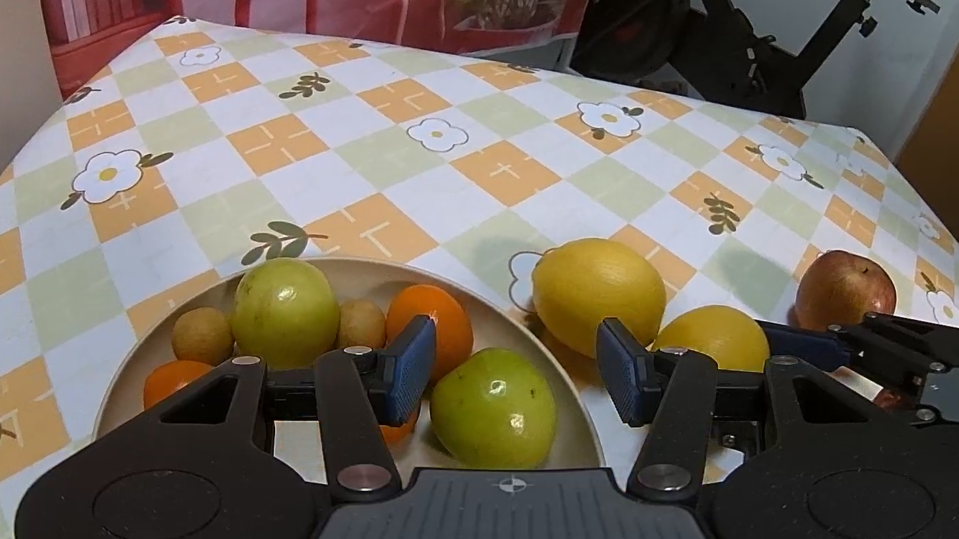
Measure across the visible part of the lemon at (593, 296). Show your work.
Real span ≈ 5.9 cm
Edges: (535, 309), (662, 281)
Span in the image = √((662 − 535)² + (309 − 281)²) = 130 px
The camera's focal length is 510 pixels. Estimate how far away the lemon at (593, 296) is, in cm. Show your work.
Distance = focal length × real span ÷ span in the image = 510 × 5.9 ÷ 130 = 23.1 cm
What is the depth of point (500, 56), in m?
1.20
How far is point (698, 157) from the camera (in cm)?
41.4
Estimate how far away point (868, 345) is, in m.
0.18
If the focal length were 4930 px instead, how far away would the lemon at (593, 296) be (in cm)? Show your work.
Distance = focal length × real span ÷ span in the image = 4930 × 5.9 ÷ 130 = 223.7 cm
